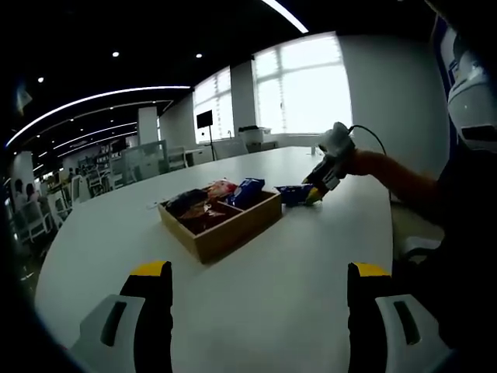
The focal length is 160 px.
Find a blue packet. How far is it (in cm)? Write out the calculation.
Position in the image: (249, 189)
Endpoints: (239, 185), (253, 199)
Apparent size = sqrt((253 - 239)**2 + (199 - 185)**2) = 20 px
Actual size ~ 4.2 cm
Distance from the camera = focal length * actual size / apparent size = 160 * 4.2 / 20 = 33.6 cm
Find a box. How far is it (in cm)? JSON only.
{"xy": [207, 245], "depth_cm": 21.9}
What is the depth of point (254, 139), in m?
2.46
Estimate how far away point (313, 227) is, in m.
0.29
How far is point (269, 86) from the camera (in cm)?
250.5
